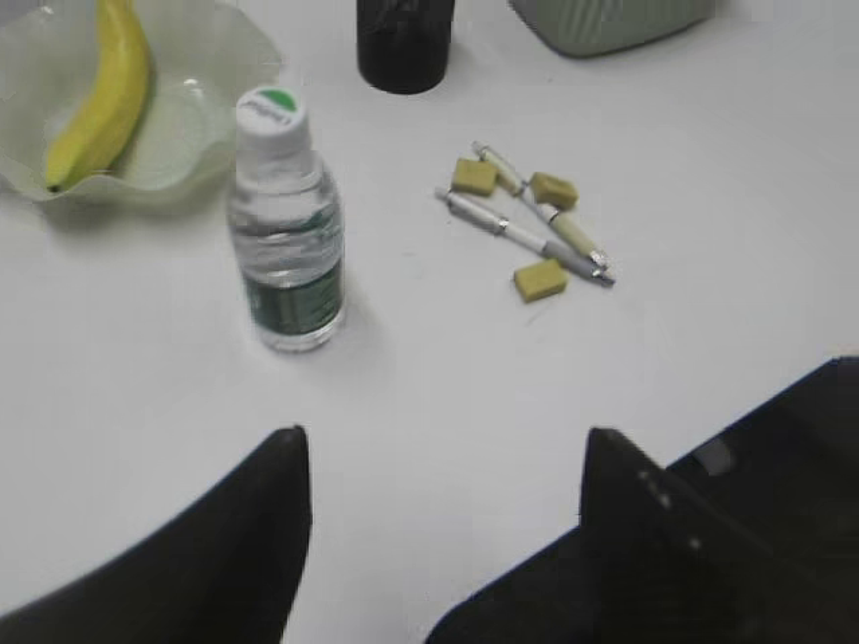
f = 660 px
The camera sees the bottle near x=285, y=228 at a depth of 31.6 centimeters.
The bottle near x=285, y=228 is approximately 5.6 centimeters in width.
